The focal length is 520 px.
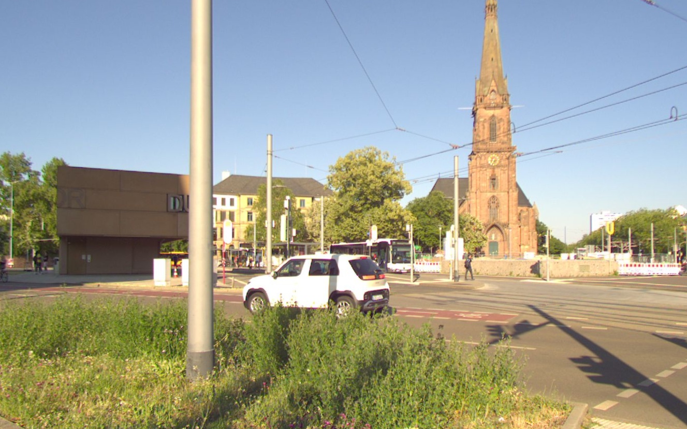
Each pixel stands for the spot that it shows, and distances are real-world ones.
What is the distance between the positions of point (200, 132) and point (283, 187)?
19.2m

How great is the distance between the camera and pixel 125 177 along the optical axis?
3789cm

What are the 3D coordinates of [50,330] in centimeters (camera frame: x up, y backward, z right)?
(-158, -713, -412)

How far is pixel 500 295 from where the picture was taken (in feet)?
72.1

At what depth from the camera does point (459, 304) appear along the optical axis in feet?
57.2

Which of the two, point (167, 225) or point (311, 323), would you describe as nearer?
point (311, 323)

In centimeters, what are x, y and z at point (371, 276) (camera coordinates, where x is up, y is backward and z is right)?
(-135, -1143, 61)

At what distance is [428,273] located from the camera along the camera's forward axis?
2120 inches

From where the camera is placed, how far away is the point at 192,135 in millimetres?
5811

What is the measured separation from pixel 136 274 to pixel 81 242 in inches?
186

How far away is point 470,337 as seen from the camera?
9.80m

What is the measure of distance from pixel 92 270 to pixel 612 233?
4180 centimetres

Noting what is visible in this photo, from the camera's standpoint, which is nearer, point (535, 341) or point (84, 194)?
point (535, 341)

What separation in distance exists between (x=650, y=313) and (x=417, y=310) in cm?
641

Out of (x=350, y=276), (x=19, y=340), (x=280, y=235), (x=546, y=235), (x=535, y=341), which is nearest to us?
(x=19, y=340)

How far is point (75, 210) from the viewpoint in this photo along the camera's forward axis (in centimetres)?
3623

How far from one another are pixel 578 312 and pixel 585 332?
4359 mm

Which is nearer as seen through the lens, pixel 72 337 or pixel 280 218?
pixel 72 337

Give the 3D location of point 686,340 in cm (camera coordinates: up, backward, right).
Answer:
(-224, -932, 625)

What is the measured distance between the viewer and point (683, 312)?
14.6 meters

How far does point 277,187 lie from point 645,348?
18.7 m

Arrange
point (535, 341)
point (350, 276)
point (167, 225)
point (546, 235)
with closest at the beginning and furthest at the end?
point (535, 341) → point (350, 276) → point (546, 235) → point (167, 225)

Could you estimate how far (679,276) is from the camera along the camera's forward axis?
4766 centimetres
